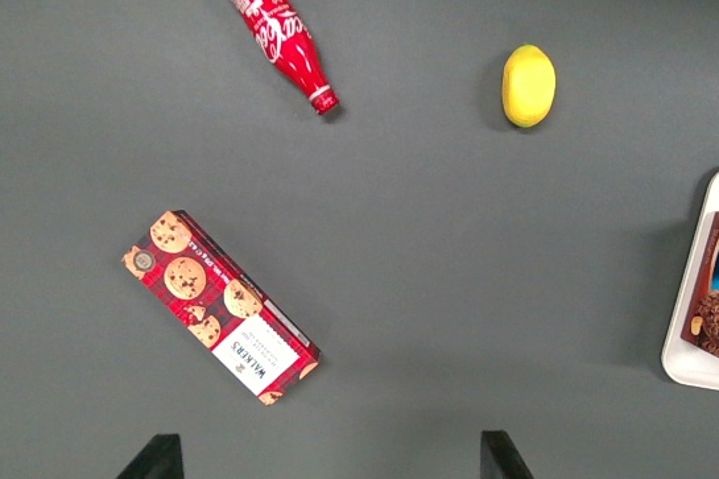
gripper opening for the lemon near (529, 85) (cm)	5.3
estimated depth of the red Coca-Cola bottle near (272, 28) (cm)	48.8
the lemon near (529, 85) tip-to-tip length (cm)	8.2
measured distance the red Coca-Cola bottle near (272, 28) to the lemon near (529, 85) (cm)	25.6
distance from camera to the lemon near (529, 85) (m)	0.503
